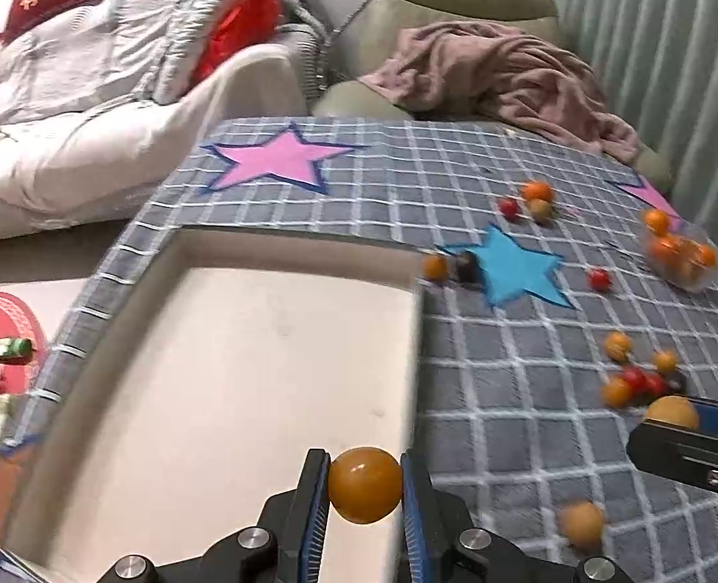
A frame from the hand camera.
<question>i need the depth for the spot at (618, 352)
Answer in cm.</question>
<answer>27.5 centimeters.</answer>
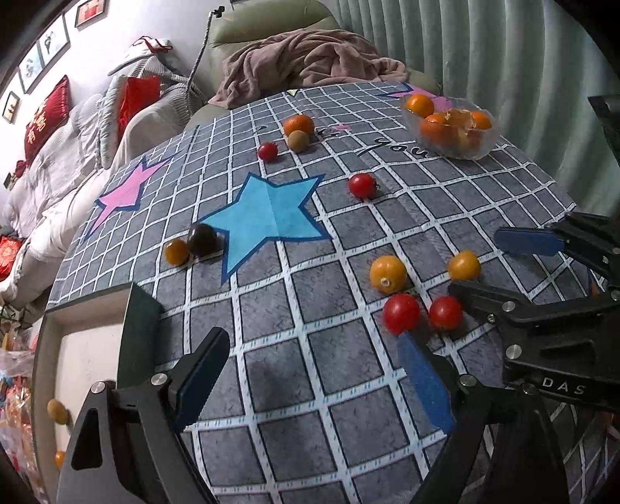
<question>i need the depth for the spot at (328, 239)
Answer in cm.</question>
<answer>17.3 centimeters.</answer>
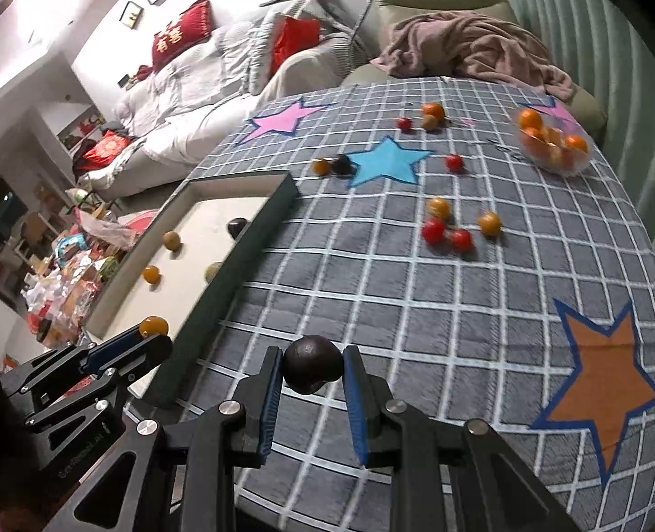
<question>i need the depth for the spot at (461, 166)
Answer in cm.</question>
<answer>27.7 centimeters.</answer>
